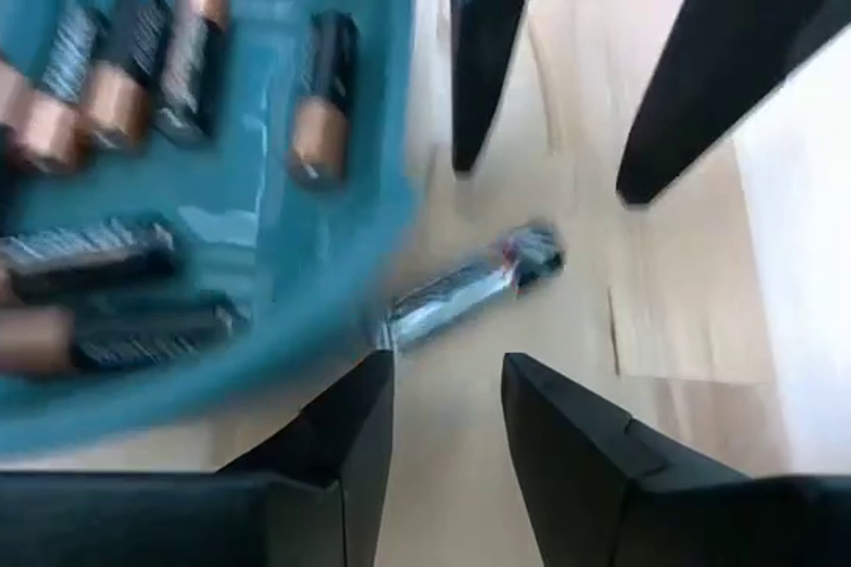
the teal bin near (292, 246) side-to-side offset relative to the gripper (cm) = 3.9 left
